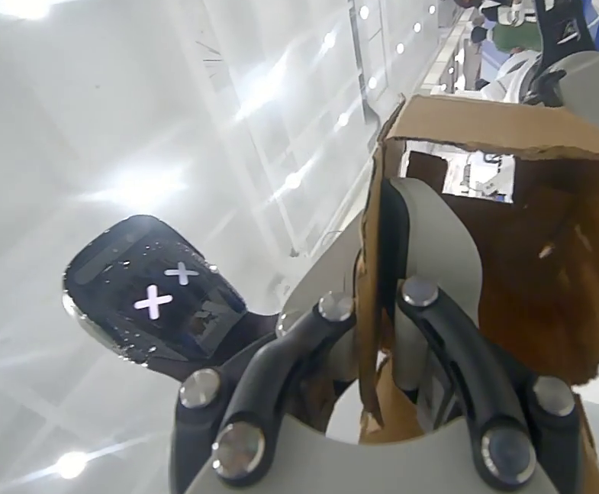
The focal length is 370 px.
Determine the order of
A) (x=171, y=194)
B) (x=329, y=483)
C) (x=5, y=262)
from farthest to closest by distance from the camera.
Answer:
1. (x=171, y=194)
2. (x=5, y=262)
3. (x=329, y=483)

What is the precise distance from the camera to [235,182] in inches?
167.39

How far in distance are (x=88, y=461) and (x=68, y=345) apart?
1.18m

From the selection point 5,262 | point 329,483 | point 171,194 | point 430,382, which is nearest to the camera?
point 329,483

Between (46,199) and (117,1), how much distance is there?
1.74 meters

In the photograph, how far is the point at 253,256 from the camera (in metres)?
4.64

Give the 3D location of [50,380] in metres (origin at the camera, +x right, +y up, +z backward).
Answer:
(-2.066, -1.115, -3.524)

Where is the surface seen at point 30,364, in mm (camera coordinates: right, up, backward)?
(-2157, -944, -3390)

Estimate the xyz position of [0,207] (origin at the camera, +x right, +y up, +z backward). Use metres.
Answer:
(-2.219, 0.301, -3.032)

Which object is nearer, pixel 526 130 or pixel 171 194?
pixel 526 130

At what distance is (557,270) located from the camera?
5.81 inches

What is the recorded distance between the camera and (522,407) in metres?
0.07

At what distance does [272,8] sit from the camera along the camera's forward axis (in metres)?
4.03

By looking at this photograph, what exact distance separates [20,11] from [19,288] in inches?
82.66

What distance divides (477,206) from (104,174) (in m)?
3.74

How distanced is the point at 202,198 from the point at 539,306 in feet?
13.37

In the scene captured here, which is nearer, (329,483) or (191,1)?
(329,483)

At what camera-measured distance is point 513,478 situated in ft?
0.18

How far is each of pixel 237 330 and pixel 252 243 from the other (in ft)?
13.48

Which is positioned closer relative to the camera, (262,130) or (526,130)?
(526,130)

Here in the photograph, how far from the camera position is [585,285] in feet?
0.43

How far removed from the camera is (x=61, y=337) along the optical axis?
3512 millimetres

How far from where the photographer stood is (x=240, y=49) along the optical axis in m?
3.89
